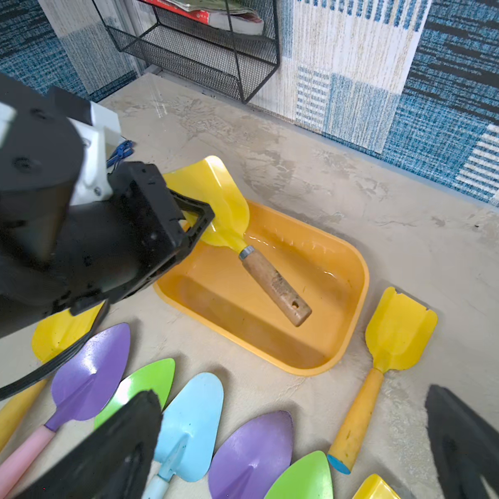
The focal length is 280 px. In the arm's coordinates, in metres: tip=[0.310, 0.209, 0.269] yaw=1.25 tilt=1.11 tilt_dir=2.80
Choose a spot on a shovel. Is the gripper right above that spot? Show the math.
Shovel: pixel (273, 285)
Where the gripper would land: (280, 452)
Gap right in the image ≈ -0.013 m
Gap up in the image ≈ 0.124 m
Image right, in the arm's axes = (cos(yaw), sin(yaw)) = (cos(1.25), sin(1.25)) = (0.315, 0.949)
Image up, in the arm's axes = (-sin(yaw), cos(yaw)) = (-0.949, 0.315)
Move = gap right · image right + gap up · image up = -0.013 · (0.315, 0.949) + 0.124 · (-0.949, 0.315) = (-0.122, 0.027) m
New position = tip + move = (0.310, 0.209) + (-0.122, 0.027) = (0.188, 0.236) m
Length of the move = √((-0.122)² + 0.027²) = 0.125 m
Lined up (within 0.02 m)? 0.125 ≥ 0.02, so no
